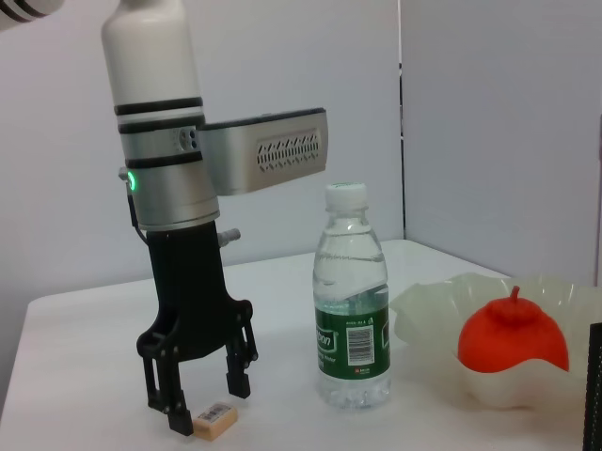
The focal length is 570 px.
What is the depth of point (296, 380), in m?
0.51
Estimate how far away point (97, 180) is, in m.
0.82
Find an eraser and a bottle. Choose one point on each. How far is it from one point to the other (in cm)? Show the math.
Eraser: pixel (215, 419), depth ≈ 43.3 cm
Bottle: pixel (352, 299), depth ≈ 43.1 cm
Offset across the image ≈ 13.7 cm
Depth offset = 43.3 - 43.1 = 0.2 cm
Total distance = sqrt(offset across the image^2 + depth offset^2) = sqrt(13.7^2 + 0.2^2) = 13.7 cm
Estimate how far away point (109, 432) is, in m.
0.45
